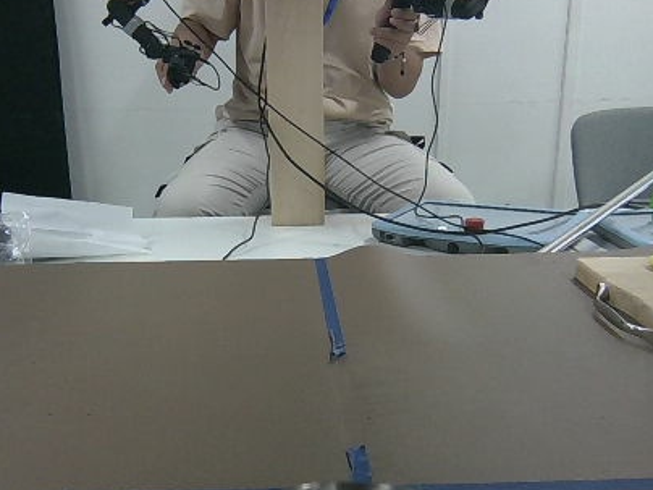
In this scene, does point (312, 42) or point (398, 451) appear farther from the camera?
point (312, 42)

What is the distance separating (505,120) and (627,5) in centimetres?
53.8

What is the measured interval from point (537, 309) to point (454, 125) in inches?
85.24

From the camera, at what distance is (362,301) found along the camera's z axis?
593mm

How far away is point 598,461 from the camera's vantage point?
36.1 cm

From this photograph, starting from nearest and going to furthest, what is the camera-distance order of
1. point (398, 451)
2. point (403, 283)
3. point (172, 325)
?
point (398, 451), point (172, 325), point (403, 283)

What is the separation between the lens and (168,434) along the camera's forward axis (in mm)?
386

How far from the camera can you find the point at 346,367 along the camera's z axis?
470 millimetres

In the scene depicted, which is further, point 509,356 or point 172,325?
point 172,325

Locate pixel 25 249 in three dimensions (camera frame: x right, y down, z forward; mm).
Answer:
(-417, 7, 1026)

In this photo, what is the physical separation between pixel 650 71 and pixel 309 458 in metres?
2.666

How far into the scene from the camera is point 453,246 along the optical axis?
1126 millimetres

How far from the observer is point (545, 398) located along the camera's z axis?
0.427 m

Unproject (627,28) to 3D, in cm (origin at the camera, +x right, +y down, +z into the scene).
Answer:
(101.6, -72.9, 263.1)

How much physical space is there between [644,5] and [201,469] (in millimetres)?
2688

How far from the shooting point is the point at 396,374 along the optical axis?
1.506 feet

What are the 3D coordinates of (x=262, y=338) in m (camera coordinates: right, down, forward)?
(-0.044, 0.065, 0.516)

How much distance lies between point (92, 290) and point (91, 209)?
0.581 metres

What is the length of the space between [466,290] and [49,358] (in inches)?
13.01

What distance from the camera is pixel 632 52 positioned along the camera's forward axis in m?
2.653

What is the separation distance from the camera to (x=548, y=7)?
8.500ft

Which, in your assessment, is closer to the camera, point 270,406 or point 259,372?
point 270,406

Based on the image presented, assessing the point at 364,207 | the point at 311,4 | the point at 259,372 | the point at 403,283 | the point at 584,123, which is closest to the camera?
the point at 259,372
